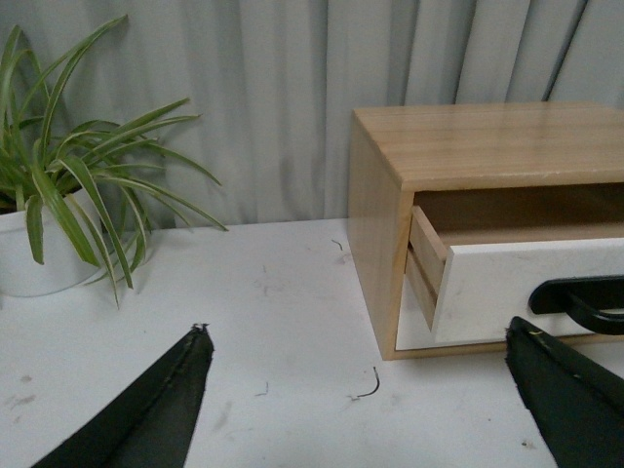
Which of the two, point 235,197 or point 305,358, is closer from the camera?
point 305,358

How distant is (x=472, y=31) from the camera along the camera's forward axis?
53.0cm

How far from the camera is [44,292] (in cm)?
52.1

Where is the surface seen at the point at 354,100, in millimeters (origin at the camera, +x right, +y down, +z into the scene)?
(63, -204, 570)

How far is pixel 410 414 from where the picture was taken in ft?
1.191

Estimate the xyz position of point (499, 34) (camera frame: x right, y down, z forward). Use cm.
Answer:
(25.8, -28.1, 52.9)

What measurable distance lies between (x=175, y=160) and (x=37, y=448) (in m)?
0.409

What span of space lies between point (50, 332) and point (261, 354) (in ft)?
0.864

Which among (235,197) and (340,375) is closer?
(340,375)

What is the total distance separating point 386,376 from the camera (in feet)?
1.315

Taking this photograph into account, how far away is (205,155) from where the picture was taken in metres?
0.612

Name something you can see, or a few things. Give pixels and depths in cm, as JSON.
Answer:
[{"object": "drawer", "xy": [526, 287], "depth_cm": 25.9}]

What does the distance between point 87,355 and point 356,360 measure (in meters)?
0.303

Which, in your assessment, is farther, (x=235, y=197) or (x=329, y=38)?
(x=235, y=197)

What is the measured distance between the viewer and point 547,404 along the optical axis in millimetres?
85

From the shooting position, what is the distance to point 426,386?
38.8 cm

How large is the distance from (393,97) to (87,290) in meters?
0.518

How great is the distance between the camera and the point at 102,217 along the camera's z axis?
48.0cm
